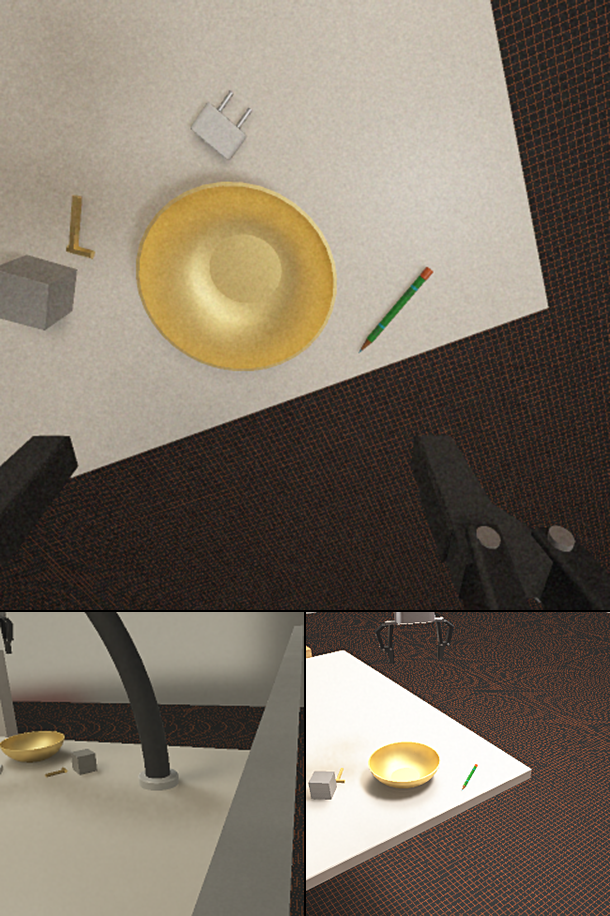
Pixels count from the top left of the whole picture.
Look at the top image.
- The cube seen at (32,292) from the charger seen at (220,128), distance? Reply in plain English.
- Just about 21.4 cm.
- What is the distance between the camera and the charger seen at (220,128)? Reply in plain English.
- 32.3 cm.
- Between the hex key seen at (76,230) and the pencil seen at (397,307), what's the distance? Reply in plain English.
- Somewhere around 31.3 cm.
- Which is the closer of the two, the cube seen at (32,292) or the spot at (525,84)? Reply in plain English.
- The cube seen at (32,292), by the look of it.
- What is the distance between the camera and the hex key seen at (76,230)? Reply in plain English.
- 36.6 cm from the camera.
